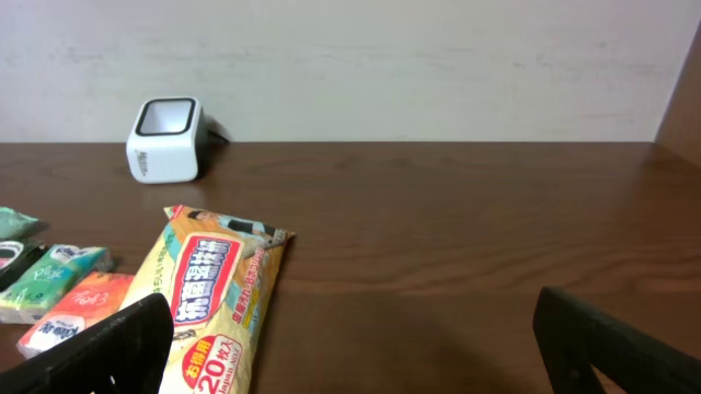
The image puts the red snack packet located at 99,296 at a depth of 27.8 cm.
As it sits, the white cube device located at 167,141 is 8.6 cm tall.
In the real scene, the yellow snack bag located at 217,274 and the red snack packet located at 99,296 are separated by 10.1 cm, point to point.
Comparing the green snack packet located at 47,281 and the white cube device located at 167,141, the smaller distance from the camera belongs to the green snack packet.
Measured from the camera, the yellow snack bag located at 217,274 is 26.8 cm away.
